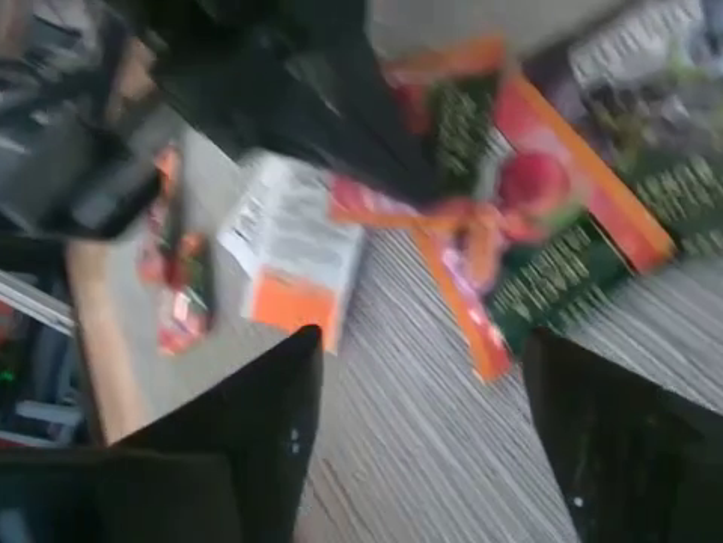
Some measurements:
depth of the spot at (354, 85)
~15.4 cm
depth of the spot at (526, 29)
~15.7 cm
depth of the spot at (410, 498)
~17.1 cm
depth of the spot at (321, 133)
~15.3 cm
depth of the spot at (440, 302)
~17.0 cm
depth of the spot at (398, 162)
~15.8 cm
